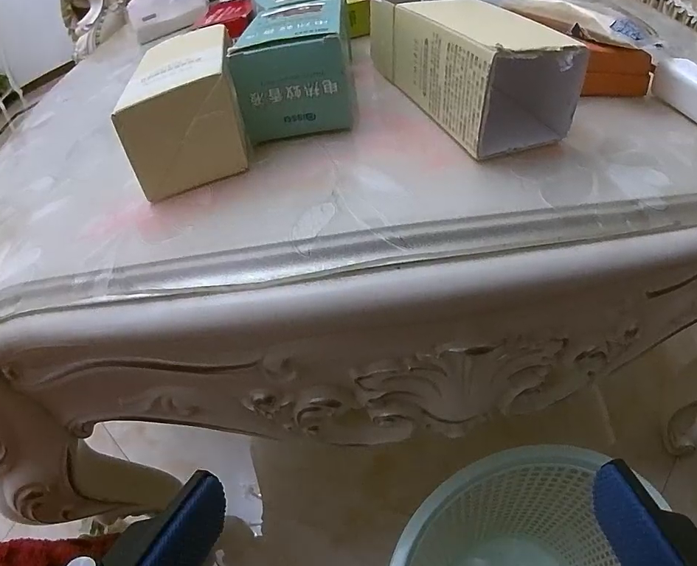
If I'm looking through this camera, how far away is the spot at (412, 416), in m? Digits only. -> 0.272
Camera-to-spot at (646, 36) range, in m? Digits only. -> 0.178
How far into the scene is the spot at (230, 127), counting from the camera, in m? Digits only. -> 0.167
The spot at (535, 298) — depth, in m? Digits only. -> 0.151
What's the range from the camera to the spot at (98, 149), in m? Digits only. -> 0.243
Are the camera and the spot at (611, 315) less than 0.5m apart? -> yes
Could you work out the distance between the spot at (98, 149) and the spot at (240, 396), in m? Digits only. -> 0.178
